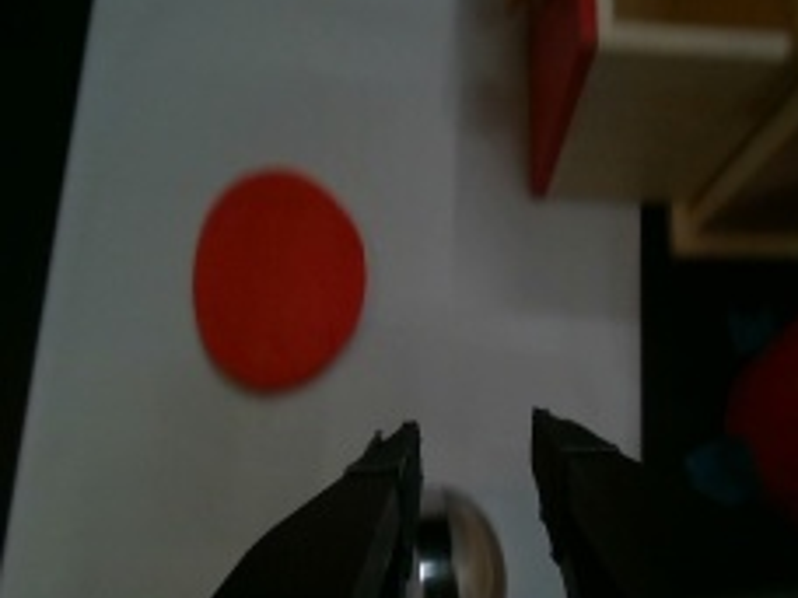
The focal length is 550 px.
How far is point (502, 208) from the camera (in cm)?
27.8
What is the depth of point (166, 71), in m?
0.275
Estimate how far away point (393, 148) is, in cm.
27.8
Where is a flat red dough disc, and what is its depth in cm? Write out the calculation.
Pixel: (281, 274)
Edges: (194, 281), (365, 281)
Size in pixels = 365 - 194 = 171 px
Real size ~ 8.0 cm
Distance = focal length * real size / size in pixels = 550 * 8.0 / 171 = 25.7 cm
